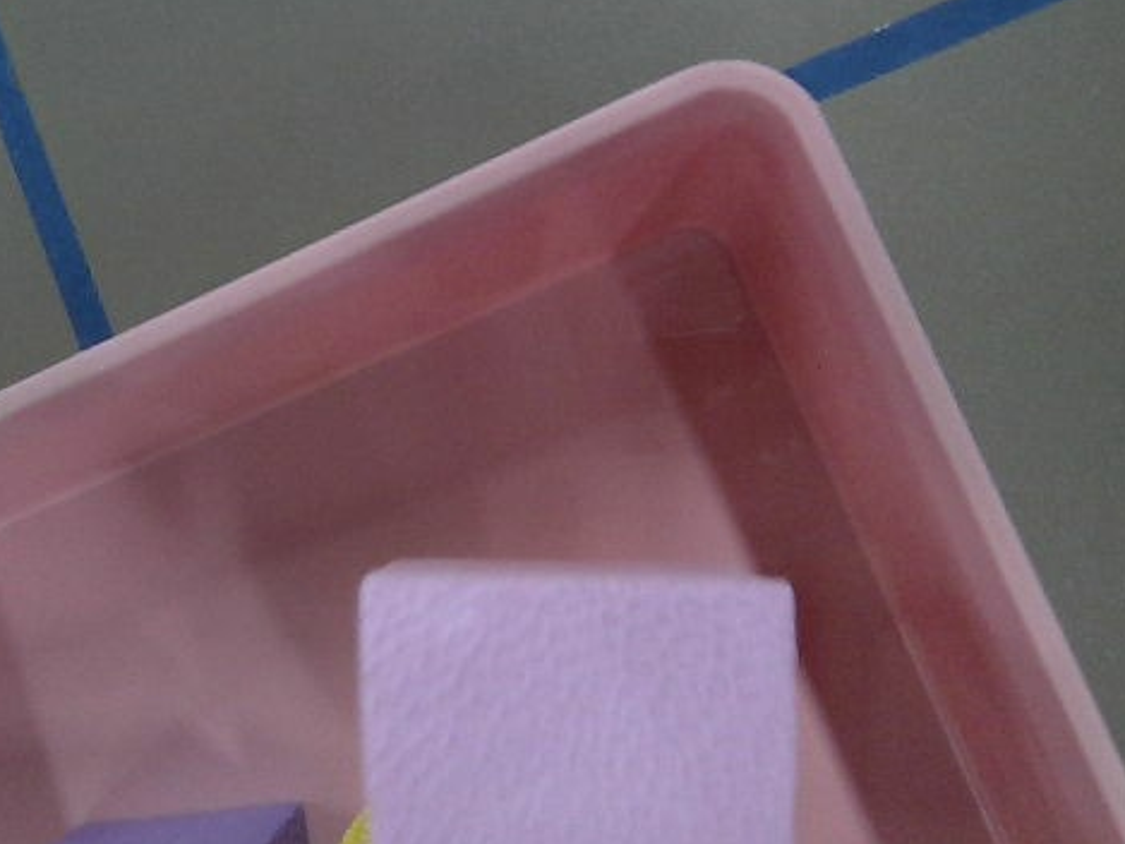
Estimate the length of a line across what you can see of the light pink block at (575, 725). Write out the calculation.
True size ≈ 5.3 cm
Edge pixels: (365, 725), (795, 725)
Size in the image = 795 - 365 = 430 px
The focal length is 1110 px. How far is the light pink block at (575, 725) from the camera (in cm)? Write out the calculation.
Depth = focal length · true size / size in the image = 1110 · 5.3 / 430 = 13.7 cm
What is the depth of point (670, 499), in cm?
25.1
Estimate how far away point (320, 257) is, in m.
0.161
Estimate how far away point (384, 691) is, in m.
0.141
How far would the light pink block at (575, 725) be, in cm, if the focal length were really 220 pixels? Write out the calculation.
Depth = focal length · true size / size in the image = 220 · 5.3 / 430 = 2.7 cm
